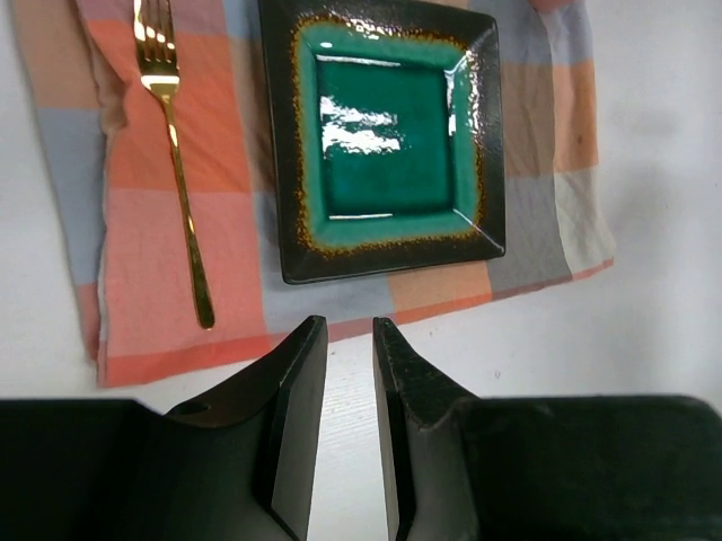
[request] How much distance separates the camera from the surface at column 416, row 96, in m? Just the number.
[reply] 0.357
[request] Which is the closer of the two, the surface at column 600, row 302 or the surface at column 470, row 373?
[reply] surface at column 470, row 373
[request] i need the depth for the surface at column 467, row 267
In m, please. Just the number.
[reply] 0.391
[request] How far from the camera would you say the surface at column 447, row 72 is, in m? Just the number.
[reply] 0.365
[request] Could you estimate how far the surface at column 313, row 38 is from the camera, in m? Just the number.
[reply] 0.309
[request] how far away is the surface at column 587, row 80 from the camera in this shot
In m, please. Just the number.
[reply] 0.427
